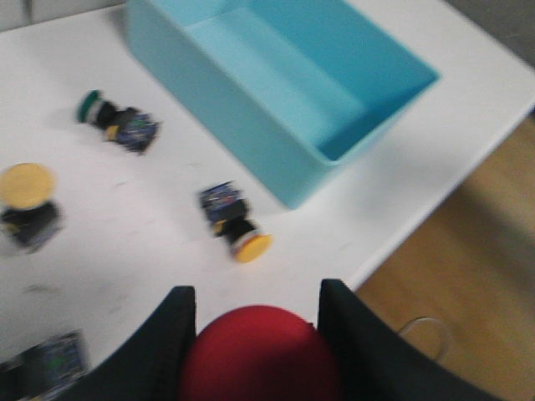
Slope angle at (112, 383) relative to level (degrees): 45
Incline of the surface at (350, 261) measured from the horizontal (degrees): 0
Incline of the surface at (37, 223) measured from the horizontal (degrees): 75
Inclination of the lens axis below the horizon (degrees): 54
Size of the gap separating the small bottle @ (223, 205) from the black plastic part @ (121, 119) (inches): 4.1
